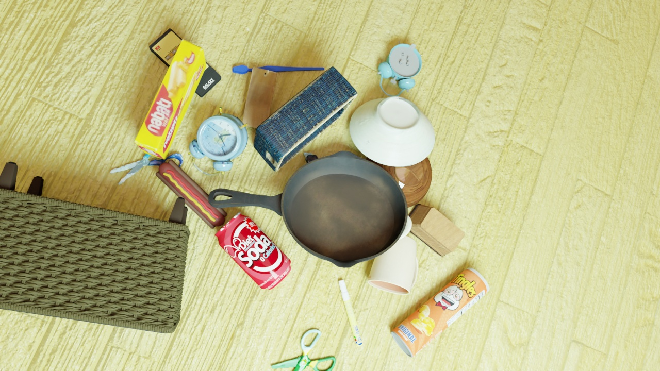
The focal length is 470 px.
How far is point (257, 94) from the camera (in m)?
0.900
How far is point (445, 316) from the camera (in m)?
0.920
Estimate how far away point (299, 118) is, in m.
0.846
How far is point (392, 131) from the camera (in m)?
0.904
